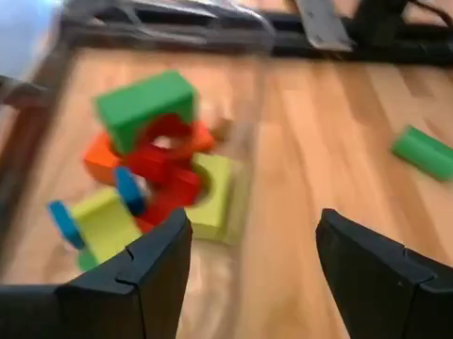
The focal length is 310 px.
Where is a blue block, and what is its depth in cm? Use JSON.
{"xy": [128, 189], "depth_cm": 20.0}
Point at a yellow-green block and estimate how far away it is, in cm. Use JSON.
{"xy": [109, 230], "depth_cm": 16.8}
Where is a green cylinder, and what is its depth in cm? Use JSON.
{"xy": [436, 159], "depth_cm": 28.1}
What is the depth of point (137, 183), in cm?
21.1
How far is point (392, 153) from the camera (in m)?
0.302
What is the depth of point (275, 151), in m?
0.285
